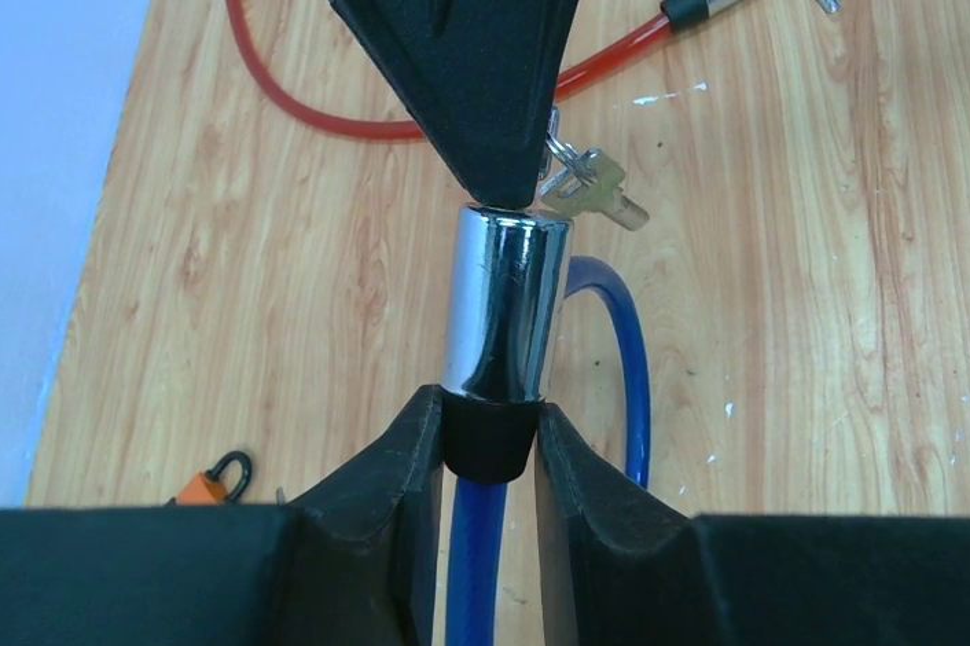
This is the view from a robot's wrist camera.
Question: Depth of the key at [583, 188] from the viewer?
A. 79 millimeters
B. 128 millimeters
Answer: B

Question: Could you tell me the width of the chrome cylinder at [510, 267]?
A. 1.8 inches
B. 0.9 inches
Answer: B

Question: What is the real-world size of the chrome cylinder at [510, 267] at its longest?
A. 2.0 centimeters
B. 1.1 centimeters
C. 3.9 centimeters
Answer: C

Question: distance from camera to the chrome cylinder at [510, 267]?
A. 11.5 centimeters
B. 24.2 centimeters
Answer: A

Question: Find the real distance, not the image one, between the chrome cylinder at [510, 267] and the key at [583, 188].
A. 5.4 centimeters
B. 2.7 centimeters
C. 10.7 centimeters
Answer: B

